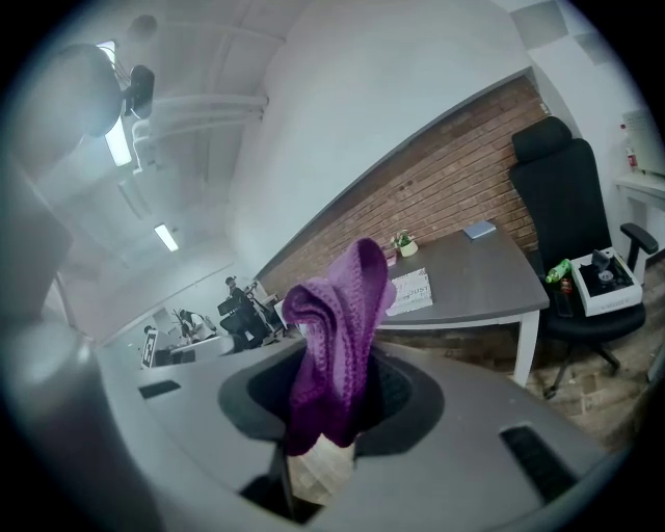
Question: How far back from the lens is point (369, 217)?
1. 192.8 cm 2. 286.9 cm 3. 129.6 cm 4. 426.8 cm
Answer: 3.

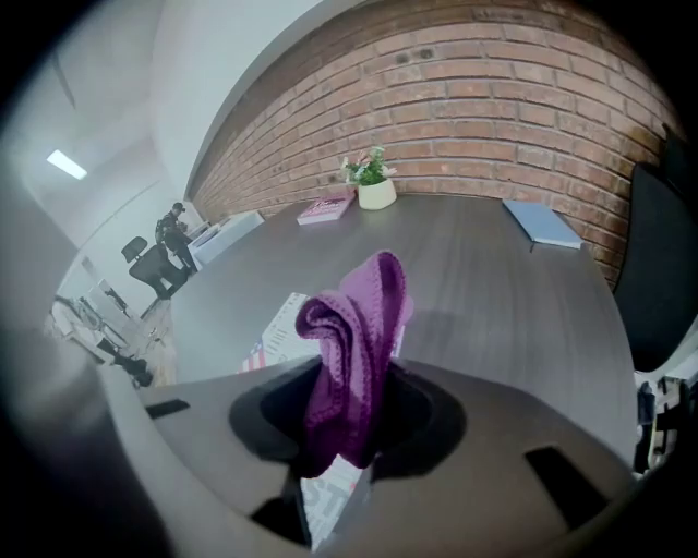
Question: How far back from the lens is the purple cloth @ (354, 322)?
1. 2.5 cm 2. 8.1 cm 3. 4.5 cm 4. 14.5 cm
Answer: 2.

